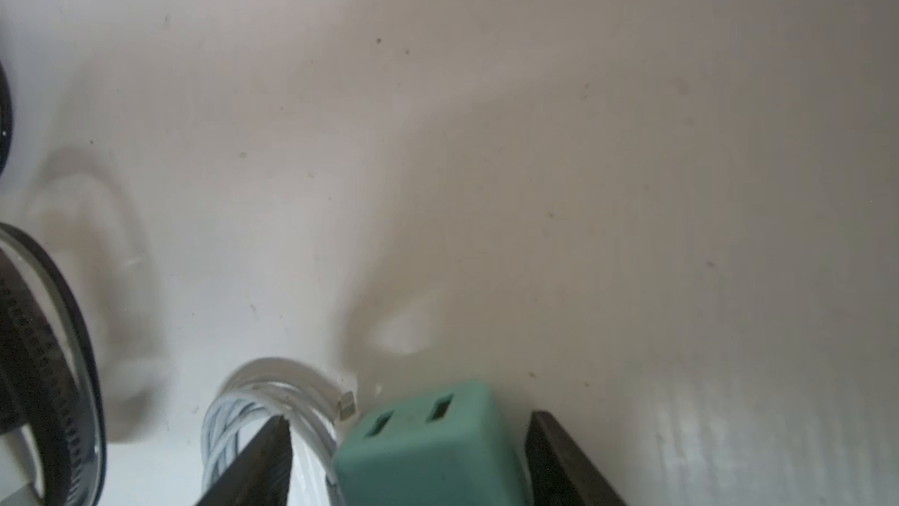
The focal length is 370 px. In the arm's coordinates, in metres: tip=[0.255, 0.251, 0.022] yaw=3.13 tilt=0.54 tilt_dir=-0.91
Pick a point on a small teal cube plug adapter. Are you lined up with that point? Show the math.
Small teal cube plug adapter: at (432, 476)
Going straight down, the gripper lands at: (403, 437)
Gap right in the image ≈ 0.013 m
Gap up in the image ≈ 0.004 m
Image right, in the arm's axes = (cos(yaw), sin(yaw)) = (cos(3.13), sin(3.13)) = (-1.000, 0.012)
Image up, in the arm's axes = (-sin(yaw), cos(yaw)) = (-0.012, -1.000)
Move = gap right × image right + gap up × image up = 0.013 × (-1.000, 0.012) + 0.004 × (-0.012, -1.000) = (-0.013, -0.004) m
New position = tip + move = (0.255, 0.251) + (-0.013, -0.004) = (0.242, 0.247) m
Distance to move = √((-0.013)² + (-0.004)²) = 0.014 m
Lined up (within 0.02 m)? 0.014 < 0.02, so yes
